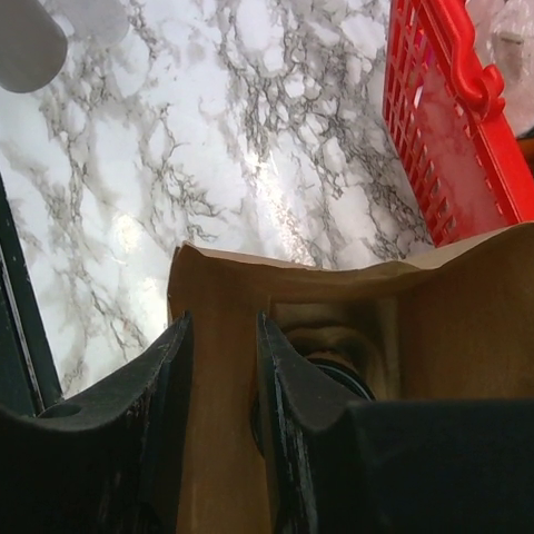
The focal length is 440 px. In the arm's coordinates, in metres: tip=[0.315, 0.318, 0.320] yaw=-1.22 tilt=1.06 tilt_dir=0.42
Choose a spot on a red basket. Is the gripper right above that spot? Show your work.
Red basket: pixel (473, 183)
Going straight down, the gripper lands at: (275, 344)
Error right in the picture ≈ 0.136 m
Error up in the picture ≈ 0.093 m
Picture right, in the arm's axes = (cos(yaw), sin(yaw)) = (cos(-1.22), sin(-1.22)) = (0.344, -0.939)
Picture up, in the arm's axes = (-sin(yaw), cos(yaw)) = (0.939, 0.344)
Move = error right × picture right + error up × picture up = 0.136 × (0.344, -0.939) + 0.093 × (0.939, 0.344) = (0.134, -0.096) m
Target = tip + move = (0.315, 0.318) + (0.134, -0.096) = (0.449, 0.222) m
Distance to move = √(0.134² + (-0.096)²) = 0.165 m
Lined up (within 0.02 m)? 0.165 ≥ 0.02, so no
